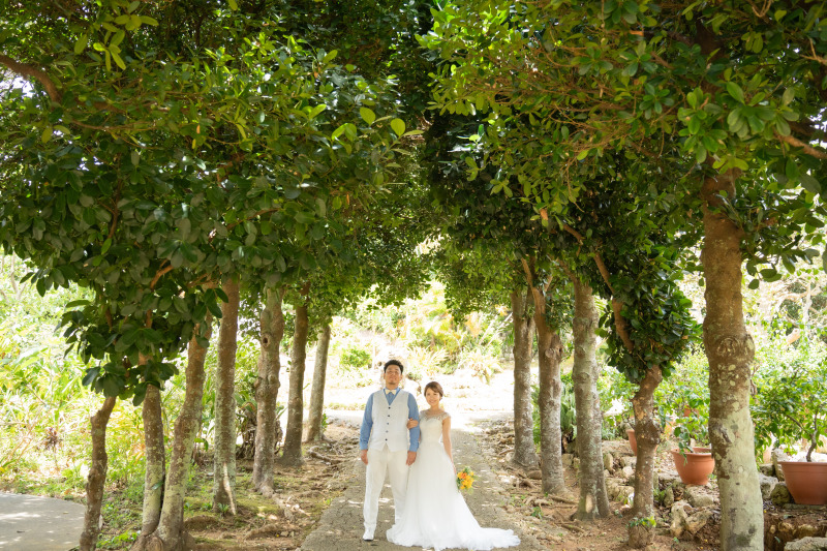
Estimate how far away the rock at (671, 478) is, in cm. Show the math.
Endpoints: (658, 480), (681, 480)
Physical size ~ 32.0 cm
Size in the image = 681 - 658 = 23 px
Focal length ~ 570 px
Distance = focal length * physical size / size in the image = 570 * 32.0 / 23 = 793.0 cm
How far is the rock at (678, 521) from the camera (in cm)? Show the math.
Endpoints: (679, 501), (677, 537)
Physical size ~ 37.6 cm
Size in the image = sqrt((679 - 677)**2 + (537 - 501)**2) = 36 px
Distance = focal length * physical size / size in the image = 570 * 37.6 / 36 = 595.3 cm
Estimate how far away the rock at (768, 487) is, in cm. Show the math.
Endpoints: (764, 474), (764, 499)
Physical size ~ 29.1 cm
Size in the image = 499 - 474 = 25 px
Distance = focal length * physical size / size in the image = 570 * 29.1 / 25 = 663.5 cm
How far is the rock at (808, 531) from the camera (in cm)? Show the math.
Endpoints: (793, 534), (818, 530)
Physical size ~ 22.9 cm
Size in the image = sqrt((818 - 793)**2 + (534 - 530)**2) = 25 px
Distance = focal length * physical size / size in the image = 570 * 22.9 / 25 = 522.1 cm
